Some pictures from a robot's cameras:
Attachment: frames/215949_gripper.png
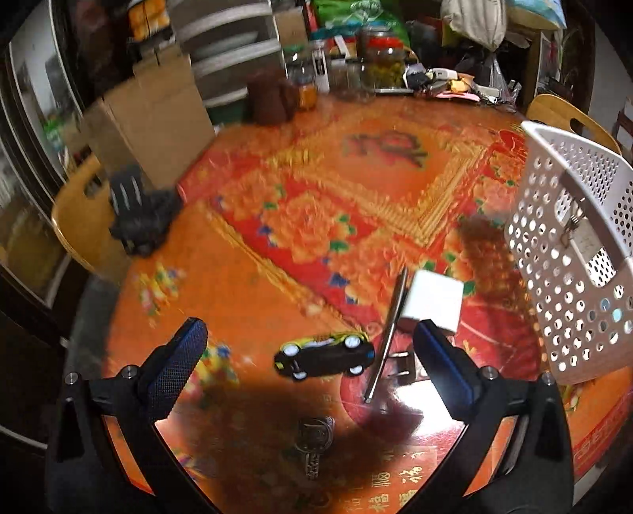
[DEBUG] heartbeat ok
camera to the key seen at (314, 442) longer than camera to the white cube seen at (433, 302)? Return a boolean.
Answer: false
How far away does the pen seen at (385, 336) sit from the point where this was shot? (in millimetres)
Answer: 166
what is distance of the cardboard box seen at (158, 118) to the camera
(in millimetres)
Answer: 297
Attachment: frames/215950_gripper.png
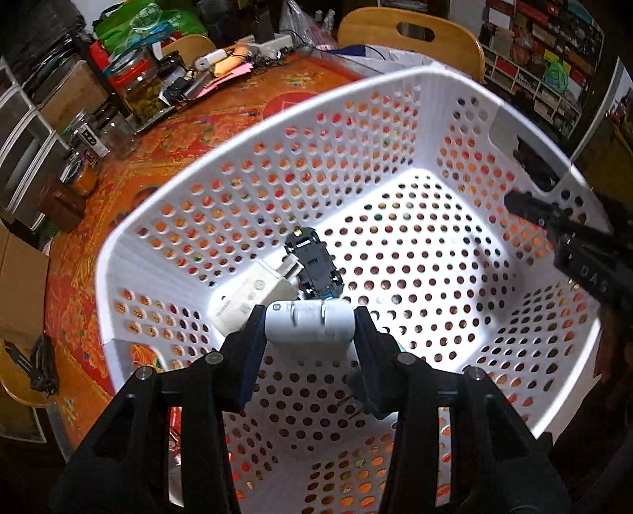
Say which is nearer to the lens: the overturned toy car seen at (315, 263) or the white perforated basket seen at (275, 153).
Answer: white perforated basket
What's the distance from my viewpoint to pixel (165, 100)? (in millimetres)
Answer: 388
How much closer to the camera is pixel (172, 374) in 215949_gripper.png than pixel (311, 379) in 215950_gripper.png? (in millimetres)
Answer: 104
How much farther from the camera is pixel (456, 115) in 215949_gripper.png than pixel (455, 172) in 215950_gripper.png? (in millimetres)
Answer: 193
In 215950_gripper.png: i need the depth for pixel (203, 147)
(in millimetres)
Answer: 334
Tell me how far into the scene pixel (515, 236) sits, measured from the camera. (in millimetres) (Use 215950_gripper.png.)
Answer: 171
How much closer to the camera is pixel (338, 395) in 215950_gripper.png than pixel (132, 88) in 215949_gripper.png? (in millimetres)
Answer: 58
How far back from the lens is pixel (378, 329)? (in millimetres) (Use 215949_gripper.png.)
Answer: 180
